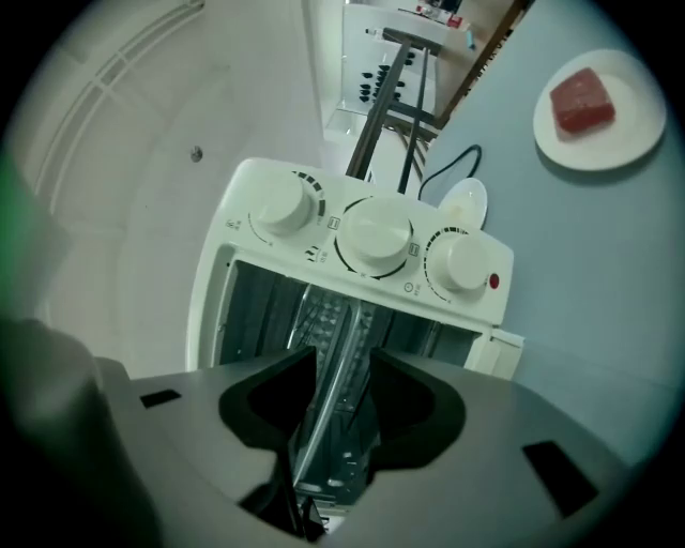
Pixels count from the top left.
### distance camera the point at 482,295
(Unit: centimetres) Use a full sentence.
Looking through the camera, the point at 482,295 is about 10cm away.

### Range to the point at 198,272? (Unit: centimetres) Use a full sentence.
Looking through the camera, the point at 198,272 is about 10cm away.

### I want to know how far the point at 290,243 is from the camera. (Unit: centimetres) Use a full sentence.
The estimated depth of the point at 290,243 from the camera is 10cm.

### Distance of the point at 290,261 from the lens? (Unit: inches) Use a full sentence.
The distance from the camera to the point at 290,261 is 4in.

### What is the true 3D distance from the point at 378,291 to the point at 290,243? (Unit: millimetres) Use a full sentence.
In the real scene, the point at 378,291 and the point at 290,243 are separated by 64mm, point to point.

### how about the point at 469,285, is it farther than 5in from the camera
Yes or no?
No.

